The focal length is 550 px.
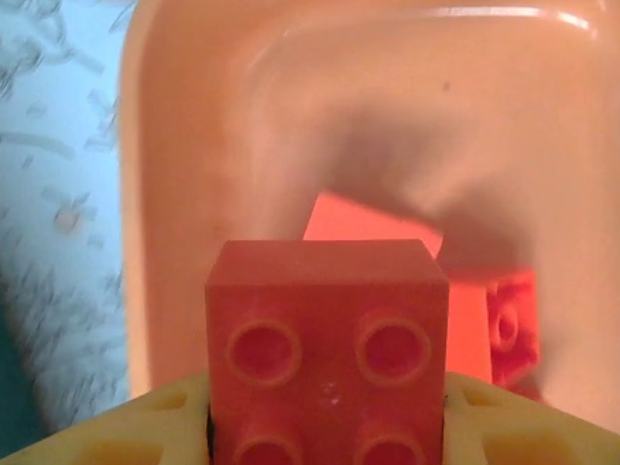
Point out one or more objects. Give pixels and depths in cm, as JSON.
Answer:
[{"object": "orange bin", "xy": [148, 164], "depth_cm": 14.3}, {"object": "orange brick", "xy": [326, 383], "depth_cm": 7.0}]

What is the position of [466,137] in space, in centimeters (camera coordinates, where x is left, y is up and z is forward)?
(-5.3, 3.2, 18.5)

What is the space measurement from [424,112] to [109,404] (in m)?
0.156

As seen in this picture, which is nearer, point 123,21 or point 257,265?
point 257,265

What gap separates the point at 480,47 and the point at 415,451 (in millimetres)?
148

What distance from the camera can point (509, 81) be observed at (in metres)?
0.182

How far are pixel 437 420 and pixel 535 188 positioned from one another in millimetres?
133

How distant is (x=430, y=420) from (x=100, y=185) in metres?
0.165

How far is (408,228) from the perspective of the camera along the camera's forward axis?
158 mm

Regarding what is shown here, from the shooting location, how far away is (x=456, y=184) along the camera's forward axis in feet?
0.615

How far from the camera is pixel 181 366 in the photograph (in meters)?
0.162

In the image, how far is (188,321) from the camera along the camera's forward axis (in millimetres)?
172

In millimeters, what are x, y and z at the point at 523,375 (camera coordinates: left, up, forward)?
(-73, -49, 192)

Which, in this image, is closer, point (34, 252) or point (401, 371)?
point (401, 371)

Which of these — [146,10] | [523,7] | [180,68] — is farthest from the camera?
[523,7]

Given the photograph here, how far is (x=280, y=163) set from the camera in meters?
0.191

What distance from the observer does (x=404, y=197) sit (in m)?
0.189

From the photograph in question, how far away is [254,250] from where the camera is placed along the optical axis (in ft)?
0.264
